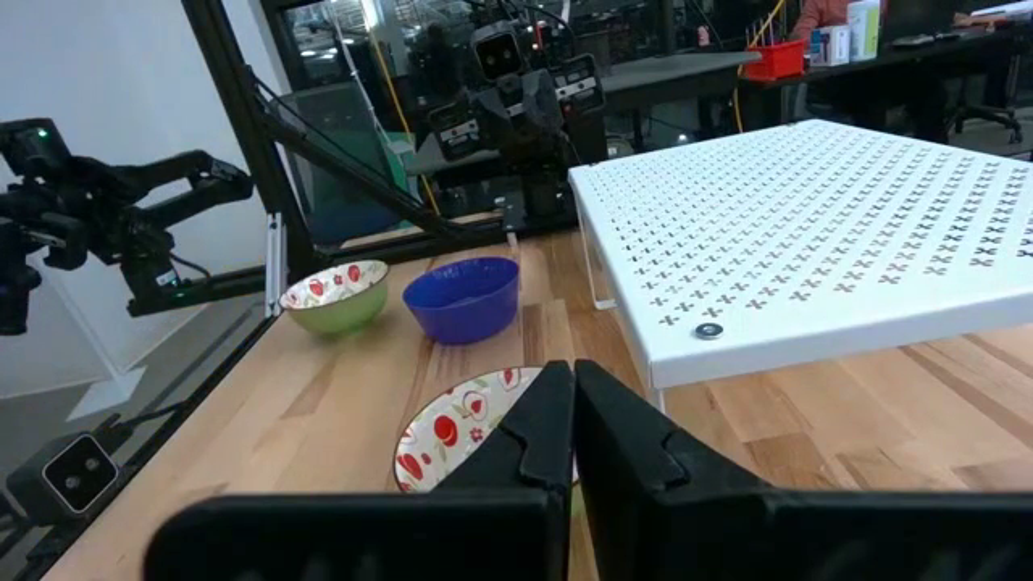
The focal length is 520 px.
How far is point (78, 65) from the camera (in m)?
2.17
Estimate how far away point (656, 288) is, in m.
0.22
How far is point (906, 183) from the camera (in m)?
0.27
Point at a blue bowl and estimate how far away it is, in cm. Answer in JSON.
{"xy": [478, 281], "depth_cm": 57.6}
